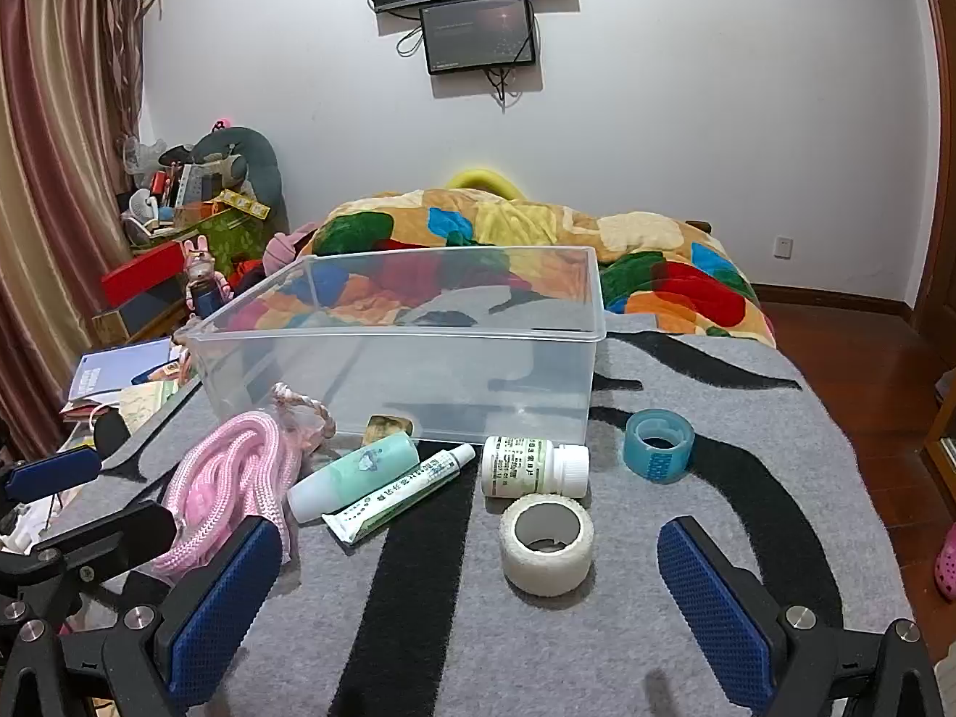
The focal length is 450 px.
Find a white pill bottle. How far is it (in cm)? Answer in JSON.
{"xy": [514, 466], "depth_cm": 20.1}
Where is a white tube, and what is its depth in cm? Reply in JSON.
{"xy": [433, 473], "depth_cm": 22.1}
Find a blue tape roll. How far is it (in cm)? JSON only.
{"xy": [663, 463], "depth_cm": 21.1}
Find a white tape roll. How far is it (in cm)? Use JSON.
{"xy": [546, 531], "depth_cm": 18.7}
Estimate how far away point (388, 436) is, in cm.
24.2
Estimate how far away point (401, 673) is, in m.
0.143
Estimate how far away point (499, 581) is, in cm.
17.8
